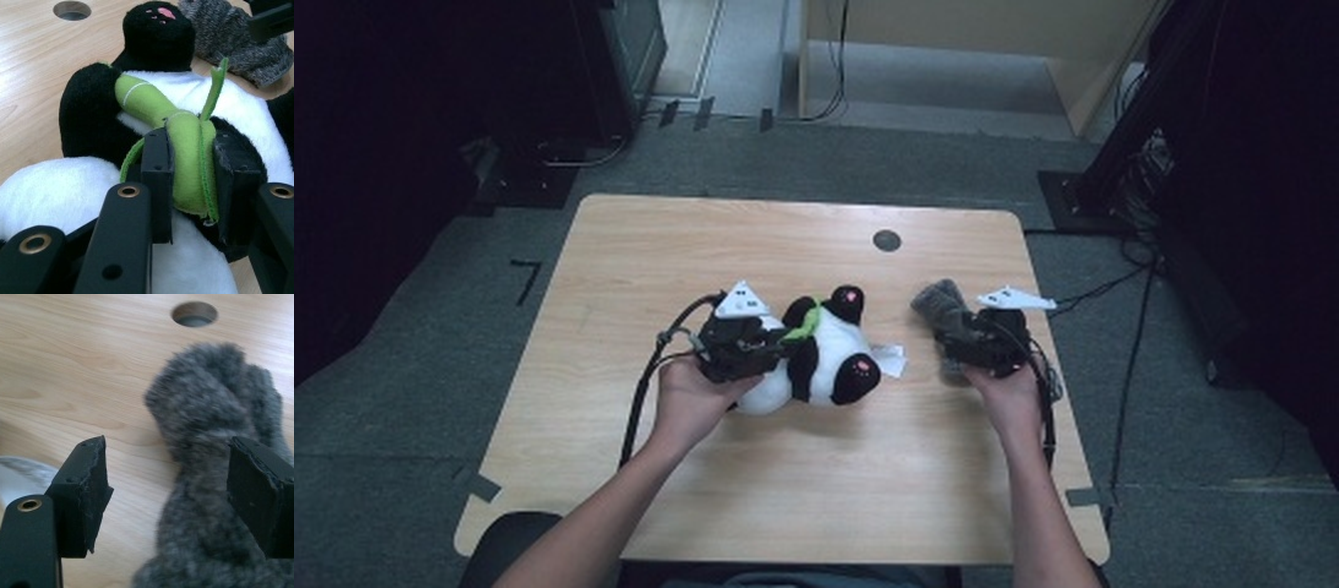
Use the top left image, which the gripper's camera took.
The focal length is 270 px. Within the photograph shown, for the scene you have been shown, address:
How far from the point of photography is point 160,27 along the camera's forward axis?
6.11 inches

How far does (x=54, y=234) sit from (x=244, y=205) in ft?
0.172

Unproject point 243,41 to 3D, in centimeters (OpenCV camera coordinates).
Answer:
(11.3, -12.5, 30.5)

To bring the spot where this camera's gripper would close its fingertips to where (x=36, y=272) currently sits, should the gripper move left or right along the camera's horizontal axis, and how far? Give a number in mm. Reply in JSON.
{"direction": "left", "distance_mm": 37}

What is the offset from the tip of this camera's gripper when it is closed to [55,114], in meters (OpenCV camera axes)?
(-0.103, -0.033, 0.150)

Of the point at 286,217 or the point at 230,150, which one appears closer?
the point at 286,217

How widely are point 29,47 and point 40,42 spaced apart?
1.4cm

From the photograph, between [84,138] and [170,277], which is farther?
[84,138]

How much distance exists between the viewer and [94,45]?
326 mm

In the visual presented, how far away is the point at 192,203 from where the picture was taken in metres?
0.090

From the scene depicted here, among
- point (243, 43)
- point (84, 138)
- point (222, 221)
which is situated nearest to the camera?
point (222, 221)

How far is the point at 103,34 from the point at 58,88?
0.356 ft

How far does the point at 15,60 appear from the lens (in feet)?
0.970

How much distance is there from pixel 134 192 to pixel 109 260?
2.4 centimetres

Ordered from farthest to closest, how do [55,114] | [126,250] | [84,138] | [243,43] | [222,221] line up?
[243,43] > [55,114] > [84,138] > [222,221] > [126,250]

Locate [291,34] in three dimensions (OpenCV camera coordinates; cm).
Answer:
(22.1, -17.2, 39.3)

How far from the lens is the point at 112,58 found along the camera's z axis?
0.316 metres

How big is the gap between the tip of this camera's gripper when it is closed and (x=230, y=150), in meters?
0.026

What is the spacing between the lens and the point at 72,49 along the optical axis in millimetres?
317

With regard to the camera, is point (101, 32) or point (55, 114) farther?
point (101, 32)

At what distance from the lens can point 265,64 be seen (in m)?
0.307

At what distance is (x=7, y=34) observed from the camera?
0.319 m

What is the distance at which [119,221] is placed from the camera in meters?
0.062

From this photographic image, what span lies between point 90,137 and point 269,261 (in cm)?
10.9

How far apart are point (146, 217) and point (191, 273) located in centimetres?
5.2

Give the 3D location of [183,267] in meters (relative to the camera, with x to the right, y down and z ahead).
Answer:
(0.013, 0.042, 0.091)

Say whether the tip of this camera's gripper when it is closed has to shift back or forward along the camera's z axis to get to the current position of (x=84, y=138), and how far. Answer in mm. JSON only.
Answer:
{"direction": "forward", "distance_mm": 40}
